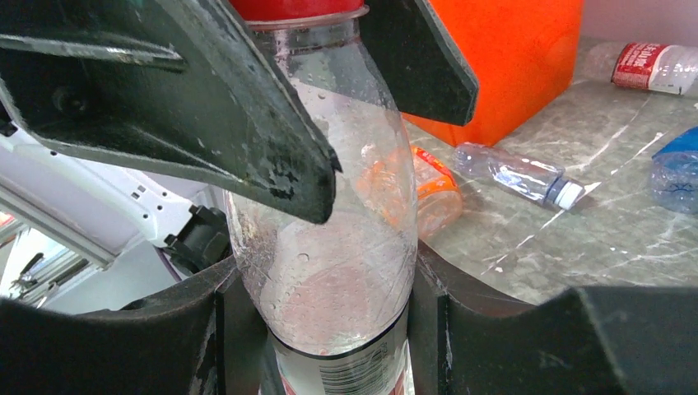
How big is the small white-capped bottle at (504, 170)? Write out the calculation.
Physical size ≈ 17.4 cm
Opposite edges: (455, 153), (581, 197)
Apparent size = √((581 − 455)² + (197 − 153)²) = 133 px
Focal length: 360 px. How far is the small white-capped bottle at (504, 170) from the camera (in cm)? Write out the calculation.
Depth = focal length × physical size / apparent size = 360 × 17.4 / 133 = 47.1 cm
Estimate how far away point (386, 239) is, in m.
0.093
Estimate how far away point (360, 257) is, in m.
0.090
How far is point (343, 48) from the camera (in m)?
0.079
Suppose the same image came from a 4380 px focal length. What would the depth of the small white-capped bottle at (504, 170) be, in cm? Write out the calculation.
Depth = focal length × physical size / apparent size = 4380 × 17.4 / 133 = 573.0 cm
